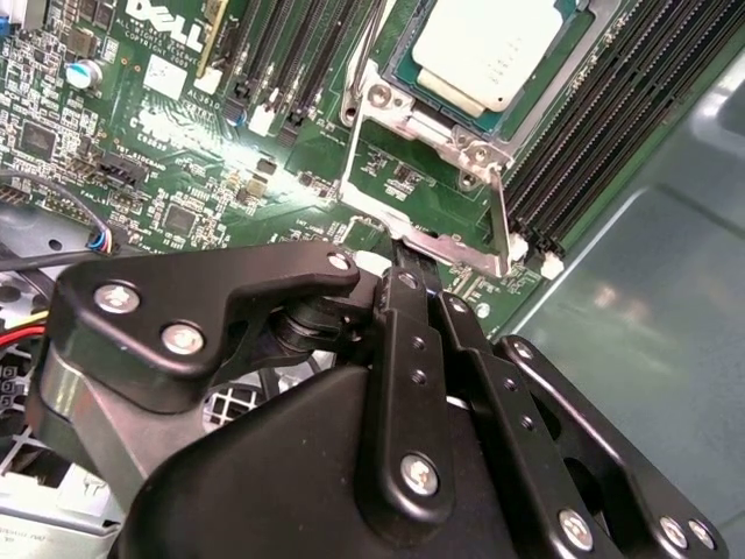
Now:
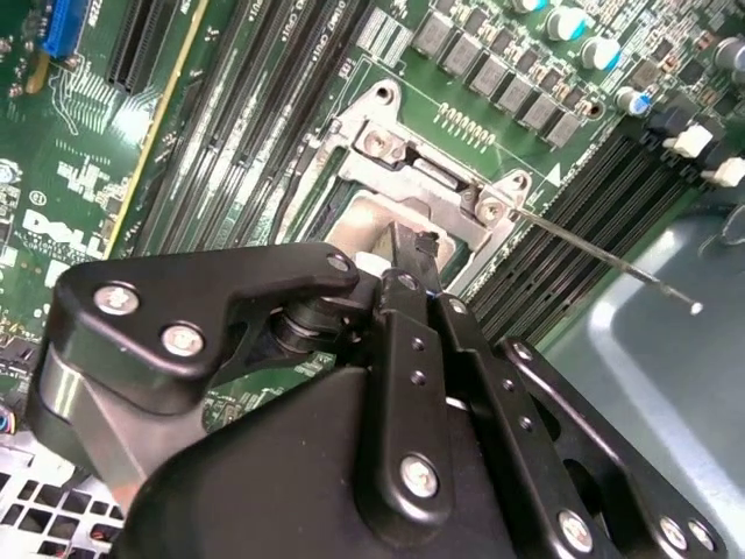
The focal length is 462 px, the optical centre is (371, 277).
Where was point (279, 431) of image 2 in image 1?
on the gripper
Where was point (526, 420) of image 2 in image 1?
on the gripper
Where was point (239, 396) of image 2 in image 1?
[327, 227]
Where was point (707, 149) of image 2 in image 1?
out of view
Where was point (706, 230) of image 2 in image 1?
out of view
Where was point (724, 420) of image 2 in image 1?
out of view
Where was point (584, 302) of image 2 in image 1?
[686, 101]
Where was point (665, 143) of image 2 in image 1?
out of view
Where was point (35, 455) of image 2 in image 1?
hidden
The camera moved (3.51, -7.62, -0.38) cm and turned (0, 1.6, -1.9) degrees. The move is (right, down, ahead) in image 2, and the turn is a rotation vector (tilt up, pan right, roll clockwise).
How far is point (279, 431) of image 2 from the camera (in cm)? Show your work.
Match in image 1: it moves with the camera, so can't triangulate
Depth by eye ≈ 6.7 cm
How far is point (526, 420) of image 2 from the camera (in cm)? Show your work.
Match in image 1: it moves with the camera, so can't triangulate
Depth by eye ≈ 8.7 cm
